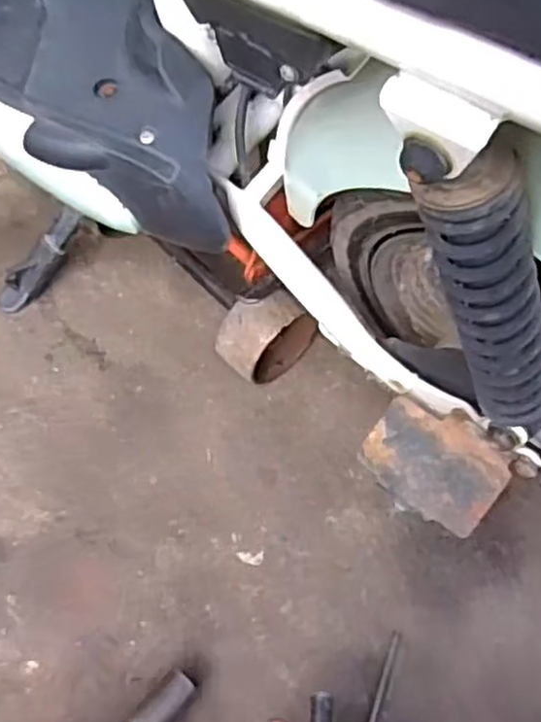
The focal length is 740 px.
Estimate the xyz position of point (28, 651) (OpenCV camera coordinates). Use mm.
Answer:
(-183, 219, 565)

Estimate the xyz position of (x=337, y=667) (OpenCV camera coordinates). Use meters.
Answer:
(0.051, 0.234, 0.575)

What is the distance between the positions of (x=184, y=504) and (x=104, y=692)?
157 millimetres

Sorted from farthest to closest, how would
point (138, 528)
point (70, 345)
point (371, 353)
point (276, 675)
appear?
point (70, 345), point (138, 528), point (276, 675), point (371, 353)

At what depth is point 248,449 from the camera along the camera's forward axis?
2.211 feet

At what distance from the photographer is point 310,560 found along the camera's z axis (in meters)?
0.621

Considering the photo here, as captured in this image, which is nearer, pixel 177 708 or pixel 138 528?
pixel 177 708

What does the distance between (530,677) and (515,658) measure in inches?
0.67

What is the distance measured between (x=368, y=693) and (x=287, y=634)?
7.4 cm

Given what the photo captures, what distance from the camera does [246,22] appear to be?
284 millimetres

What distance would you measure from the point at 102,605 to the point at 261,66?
0.446 m

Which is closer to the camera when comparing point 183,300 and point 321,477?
point 321,477

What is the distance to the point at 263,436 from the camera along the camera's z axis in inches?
26.84

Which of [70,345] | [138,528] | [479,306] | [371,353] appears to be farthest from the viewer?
[70,345]

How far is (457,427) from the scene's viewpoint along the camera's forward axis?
489mm

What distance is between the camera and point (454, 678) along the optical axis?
22.99 inches

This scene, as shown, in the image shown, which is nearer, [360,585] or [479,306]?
[479,306]

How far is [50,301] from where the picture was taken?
29.39 inches

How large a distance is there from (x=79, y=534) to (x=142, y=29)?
1.297ft

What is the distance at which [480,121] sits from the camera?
23.5 centimetres

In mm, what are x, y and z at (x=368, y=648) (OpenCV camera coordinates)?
(76, 223, 584)

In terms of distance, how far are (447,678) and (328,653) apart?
0.310ft

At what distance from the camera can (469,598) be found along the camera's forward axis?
0.618m
